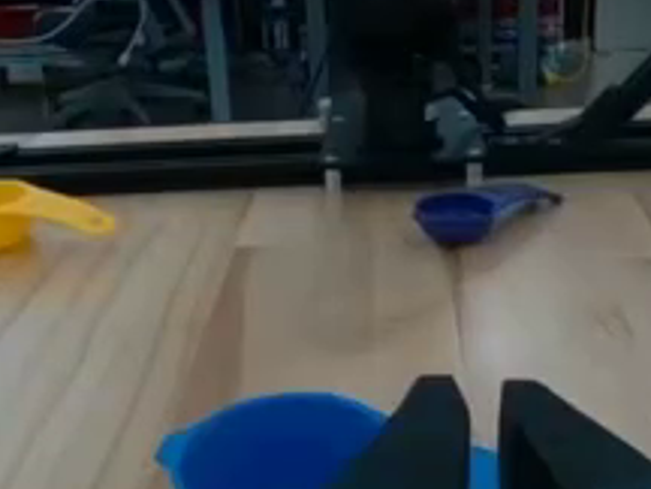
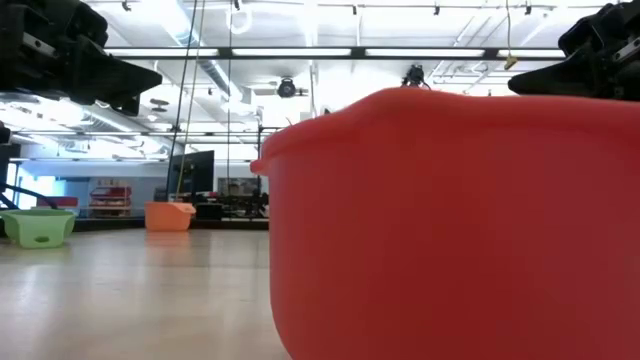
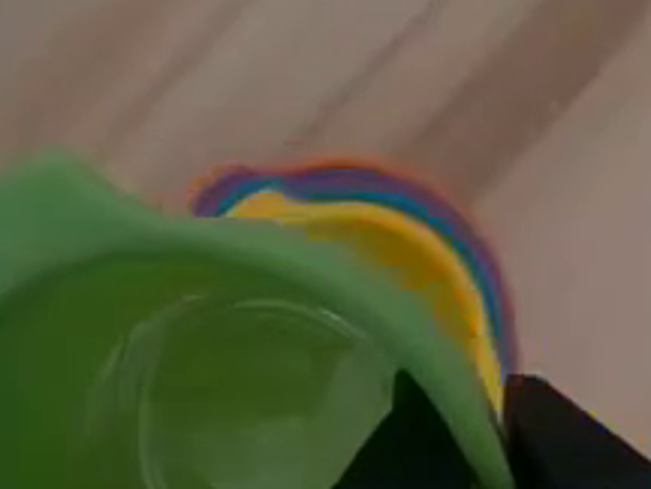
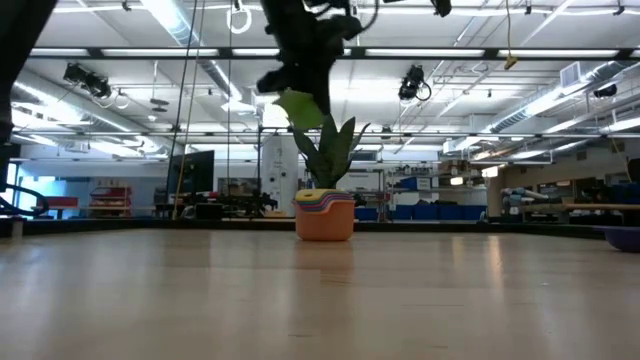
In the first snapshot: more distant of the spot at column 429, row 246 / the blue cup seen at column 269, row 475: the spot at column 429, row 246
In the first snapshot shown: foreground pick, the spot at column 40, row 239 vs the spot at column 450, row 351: the spot at column 450, row 351
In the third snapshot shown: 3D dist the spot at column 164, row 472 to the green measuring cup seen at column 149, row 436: 0.5 cm
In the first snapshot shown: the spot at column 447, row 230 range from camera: 62.3 cm
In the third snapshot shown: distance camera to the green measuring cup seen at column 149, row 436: 12.6 cm
